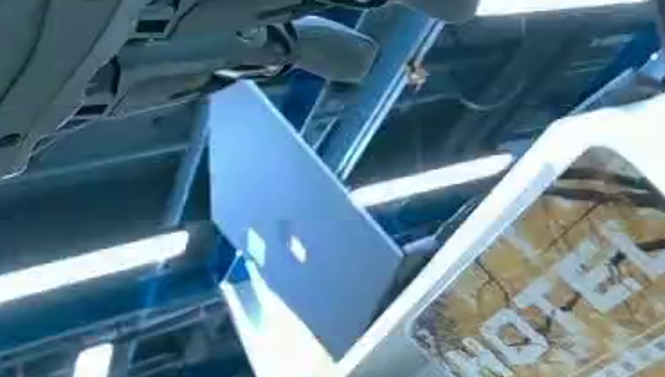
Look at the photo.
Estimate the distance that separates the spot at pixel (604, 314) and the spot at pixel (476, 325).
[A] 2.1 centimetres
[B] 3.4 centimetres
A
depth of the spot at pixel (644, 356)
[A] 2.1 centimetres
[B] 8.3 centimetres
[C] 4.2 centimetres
B
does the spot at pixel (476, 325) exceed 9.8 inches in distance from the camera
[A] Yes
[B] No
B
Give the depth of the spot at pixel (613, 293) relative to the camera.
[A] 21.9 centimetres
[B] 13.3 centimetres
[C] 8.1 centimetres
C
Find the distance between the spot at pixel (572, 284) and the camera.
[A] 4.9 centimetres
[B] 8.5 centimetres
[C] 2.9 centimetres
B
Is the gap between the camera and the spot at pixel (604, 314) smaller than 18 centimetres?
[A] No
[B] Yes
B
